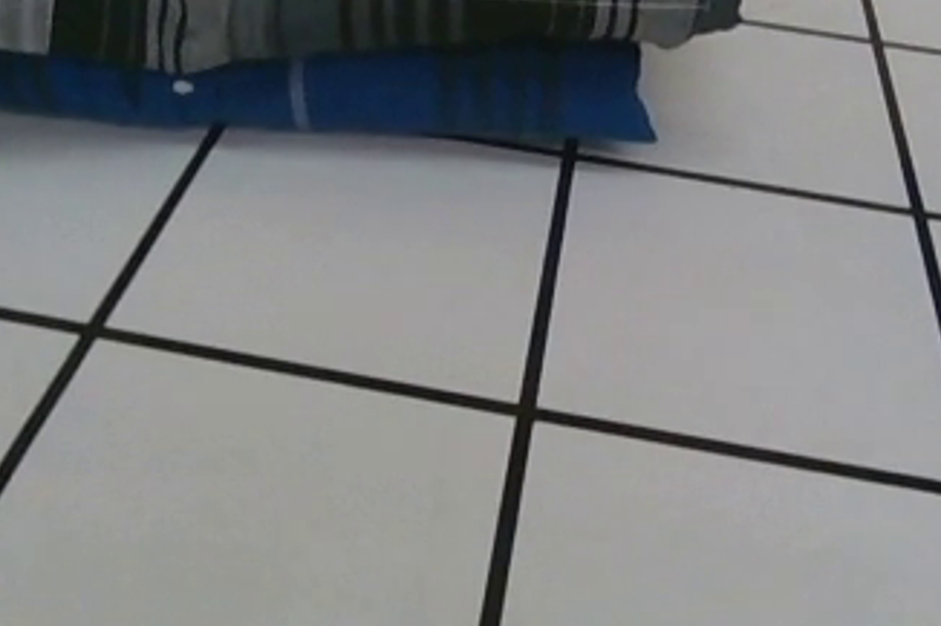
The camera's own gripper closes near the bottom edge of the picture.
Q1. Where does the folded blue plaid shirt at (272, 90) sit, left or right, with respect to the gripper?
A1. left

Q2. In the approach direction, what's the distance between the fingertips and the folded blue plaid shirt? Answer in centimeters.
A2. approx. 22.0 centimetres

